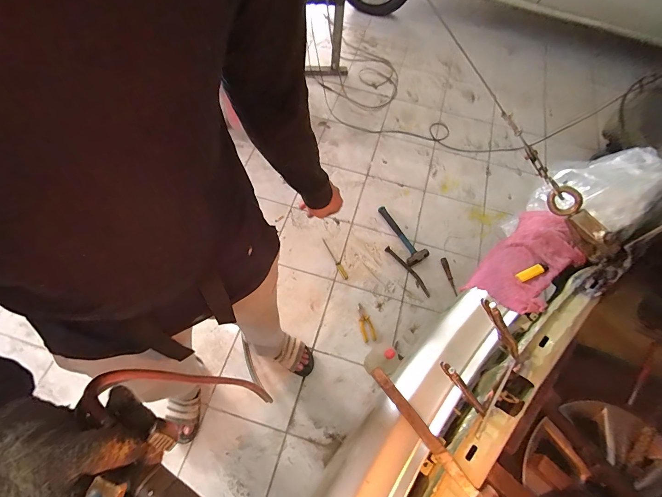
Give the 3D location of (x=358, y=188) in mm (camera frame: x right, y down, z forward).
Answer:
(140, -304, 1696)

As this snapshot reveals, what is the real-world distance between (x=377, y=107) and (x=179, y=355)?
73.10 inches

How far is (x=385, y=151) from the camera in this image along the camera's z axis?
6.217 feet

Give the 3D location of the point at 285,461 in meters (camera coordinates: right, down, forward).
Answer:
(-0.164, 0.766, 1.182)

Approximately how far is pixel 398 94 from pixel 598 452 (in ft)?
6.291

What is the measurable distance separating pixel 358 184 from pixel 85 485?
5.188 feet

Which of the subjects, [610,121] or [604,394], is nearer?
[604,394]

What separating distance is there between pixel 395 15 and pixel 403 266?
192.9 cm

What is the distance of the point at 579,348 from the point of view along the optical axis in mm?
1042

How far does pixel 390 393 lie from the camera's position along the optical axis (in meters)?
0.650

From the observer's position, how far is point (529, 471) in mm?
746

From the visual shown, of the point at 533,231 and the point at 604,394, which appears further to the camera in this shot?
the point at 604,394

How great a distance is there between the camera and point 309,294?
1460 millimetres

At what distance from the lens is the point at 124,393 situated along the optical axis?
0.297m

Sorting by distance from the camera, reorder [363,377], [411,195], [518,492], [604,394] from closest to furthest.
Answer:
[518,492] → [604,394] → [363,377] → [411,195]

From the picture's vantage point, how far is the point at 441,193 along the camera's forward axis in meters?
1.800

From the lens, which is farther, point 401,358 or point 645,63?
point 645,63

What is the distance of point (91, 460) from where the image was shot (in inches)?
9.34

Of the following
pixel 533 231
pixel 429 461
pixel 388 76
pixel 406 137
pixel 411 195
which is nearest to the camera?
pixel 429 461

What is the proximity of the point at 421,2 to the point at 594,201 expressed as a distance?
2.138 meters

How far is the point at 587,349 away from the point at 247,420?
1.166 meters

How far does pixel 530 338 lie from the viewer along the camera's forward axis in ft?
2.343

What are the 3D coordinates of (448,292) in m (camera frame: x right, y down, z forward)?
(0.531, 0.198, 1.493)
